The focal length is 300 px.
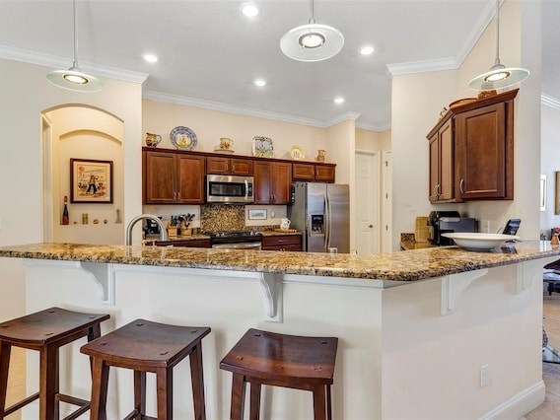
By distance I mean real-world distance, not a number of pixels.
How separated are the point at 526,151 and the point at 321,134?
4056mm

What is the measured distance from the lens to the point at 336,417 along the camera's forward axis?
1.38 meters

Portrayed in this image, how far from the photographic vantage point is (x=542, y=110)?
4.70m

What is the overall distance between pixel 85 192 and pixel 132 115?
58.9 inches

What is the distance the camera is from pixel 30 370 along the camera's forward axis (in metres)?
1.80

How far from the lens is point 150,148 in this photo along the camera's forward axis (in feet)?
13.5

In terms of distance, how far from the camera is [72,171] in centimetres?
433

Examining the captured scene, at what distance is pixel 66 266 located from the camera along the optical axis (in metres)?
1.79

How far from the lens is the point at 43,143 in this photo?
3978 mm

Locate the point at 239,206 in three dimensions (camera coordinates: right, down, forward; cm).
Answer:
(-69, -6, 515)

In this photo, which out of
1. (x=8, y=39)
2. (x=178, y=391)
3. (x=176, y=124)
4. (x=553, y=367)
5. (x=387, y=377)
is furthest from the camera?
(x=176, y=124)

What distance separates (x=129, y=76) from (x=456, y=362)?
4.21 metres

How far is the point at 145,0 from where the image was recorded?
2.43 m

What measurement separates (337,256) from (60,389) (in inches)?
71.4

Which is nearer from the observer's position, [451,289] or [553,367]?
[451,289]

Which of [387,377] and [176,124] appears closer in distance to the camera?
[387,377]

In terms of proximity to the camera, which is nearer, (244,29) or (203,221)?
(244,29)

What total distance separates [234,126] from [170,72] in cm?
153

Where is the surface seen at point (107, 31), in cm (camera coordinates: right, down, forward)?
(-160, -167, 285)

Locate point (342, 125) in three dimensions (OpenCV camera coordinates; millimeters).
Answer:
(1134, -1525, 5489)

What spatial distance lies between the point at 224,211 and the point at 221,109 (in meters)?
1.66

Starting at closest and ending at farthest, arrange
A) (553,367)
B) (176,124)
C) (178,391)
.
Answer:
(178,391)
(553,367)
(176,124)

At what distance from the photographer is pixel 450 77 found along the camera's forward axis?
131 inches
